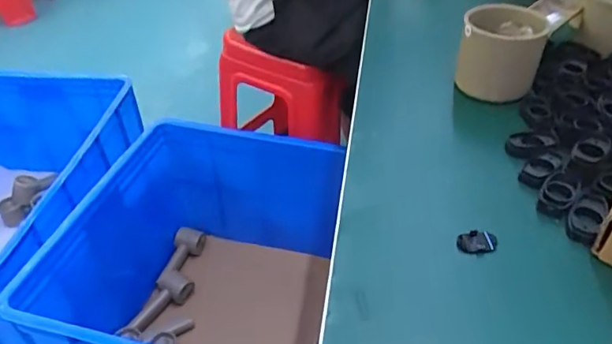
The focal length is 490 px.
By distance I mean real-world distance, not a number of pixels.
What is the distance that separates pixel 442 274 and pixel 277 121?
1.13 metres

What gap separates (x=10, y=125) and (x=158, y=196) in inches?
18.01

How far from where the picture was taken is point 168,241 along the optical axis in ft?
3.45

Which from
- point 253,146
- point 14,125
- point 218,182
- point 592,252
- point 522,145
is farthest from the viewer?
point 14,125

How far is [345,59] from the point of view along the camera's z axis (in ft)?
2.80

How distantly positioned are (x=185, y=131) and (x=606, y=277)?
79.8 cm

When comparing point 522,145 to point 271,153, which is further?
point 271,153

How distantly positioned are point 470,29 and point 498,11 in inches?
1.79

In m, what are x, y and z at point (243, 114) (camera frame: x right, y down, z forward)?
(-0.165, -0.153, 1.298)

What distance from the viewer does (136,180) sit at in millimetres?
940

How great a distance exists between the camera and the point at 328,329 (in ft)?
0.74

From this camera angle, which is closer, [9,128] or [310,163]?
[310,163]

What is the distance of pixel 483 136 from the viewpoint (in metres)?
0.33

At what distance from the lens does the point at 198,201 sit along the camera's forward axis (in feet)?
3.50

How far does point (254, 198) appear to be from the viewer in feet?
3.44

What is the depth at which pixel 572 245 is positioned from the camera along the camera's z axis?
26.0 centimetres

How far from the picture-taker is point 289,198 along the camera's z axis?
104.1 centimetres

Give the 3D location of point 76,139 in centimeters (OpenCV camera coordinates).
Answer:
(-54.9, -7.8, 117.9)

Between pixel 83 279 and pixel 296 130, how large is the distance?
506mm

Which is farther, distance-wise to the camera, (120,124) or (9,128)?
(9,128)

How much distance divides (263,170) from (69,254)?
381 millimetres

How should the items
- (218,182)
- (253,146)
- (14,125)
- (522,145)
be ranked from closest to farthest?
1. (522,145)
2. (253,146)
3. (218,182)
4. (14,125)

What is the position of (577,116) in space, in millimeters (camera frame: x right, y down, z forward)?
(175, -36, 318)
